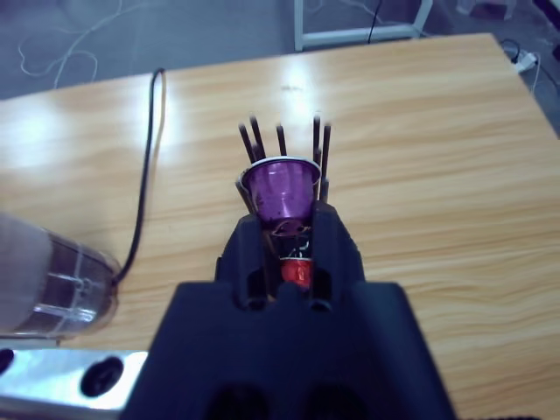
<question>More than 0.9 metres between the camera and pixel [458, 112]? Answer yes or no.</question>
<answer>No</answer>
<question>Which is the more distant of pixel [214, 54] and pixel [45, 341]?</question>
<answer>Looks like pixel [214, 54].</answer>
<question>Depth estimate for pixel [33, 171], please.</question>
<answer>0.382 metres, roughly.</answer>
